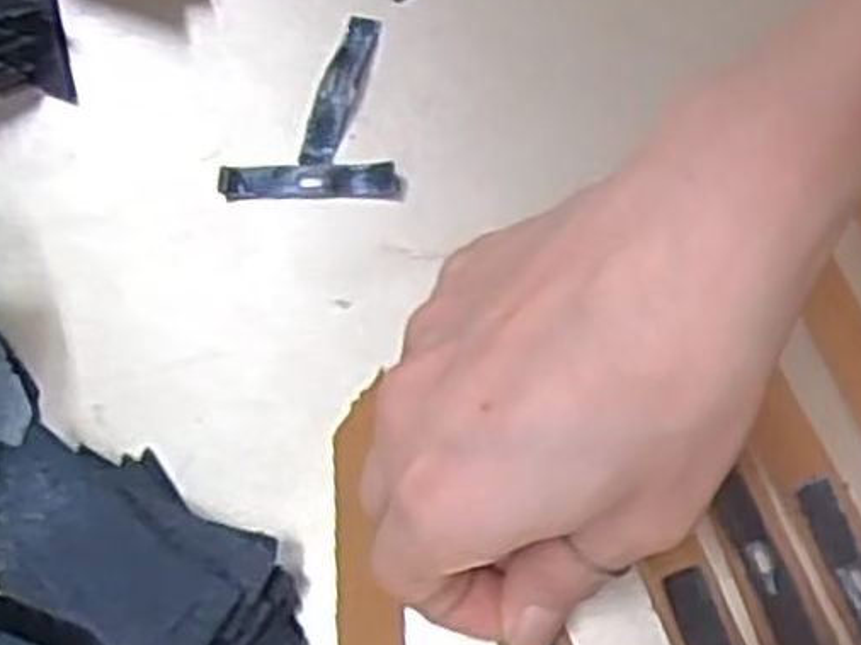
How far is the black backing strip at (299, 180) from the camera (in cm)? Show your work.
Edge pixels: (216, 183), (404, 181)
True span: about 5.5 cm
Span in pixels = sqrt((404 - 216)^2 + (183 - 181)^2) = 188 px
Focal length: about 1210 px
Distance from the camera = focal length * true span / span in pixels = 1210 * 5.5 / 188 = 35.4 cm
